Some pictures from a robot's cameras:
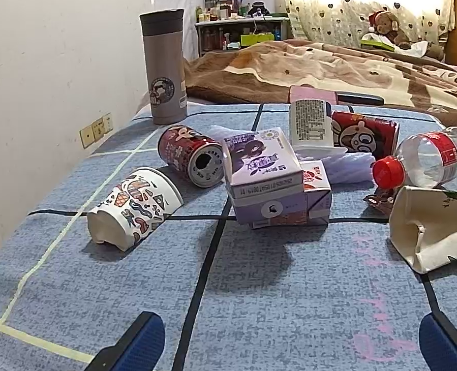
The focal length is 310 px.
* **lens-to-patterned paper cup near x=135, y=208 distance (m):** 0.26
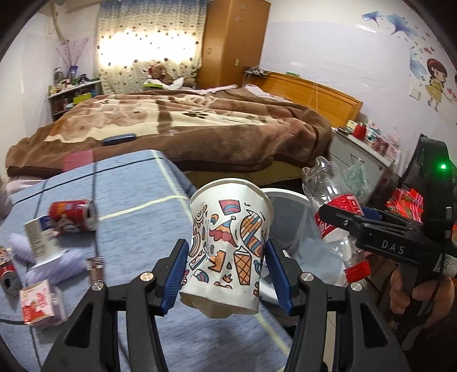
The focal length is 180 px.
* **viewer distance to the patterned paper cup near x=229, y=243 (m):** 0.09
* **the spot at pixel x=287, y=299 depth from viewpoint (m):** 0.06
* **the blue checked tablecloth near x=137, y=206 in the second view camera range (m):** 0.27
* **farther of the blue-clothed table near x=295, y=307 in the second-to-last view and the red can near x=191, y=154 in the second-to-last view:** red can
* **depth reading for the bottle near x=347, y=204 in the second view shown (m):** 0.15
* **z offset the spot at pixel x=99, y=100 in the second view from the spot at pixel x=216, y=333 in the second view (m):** 0.90
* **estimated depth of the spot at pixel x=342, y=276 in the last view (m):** 0.21
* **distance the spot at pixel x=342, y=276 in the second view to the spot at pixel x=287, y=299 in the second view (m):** 0.22
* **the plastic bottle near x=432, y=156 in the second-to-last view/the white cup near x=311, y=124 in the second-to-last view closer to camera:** plastic bottle
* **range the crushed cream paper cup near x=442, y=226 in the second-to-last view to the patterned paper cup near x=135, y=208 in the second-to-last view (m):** 0.25
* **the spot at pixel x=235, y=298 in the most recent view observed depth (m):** 0.07
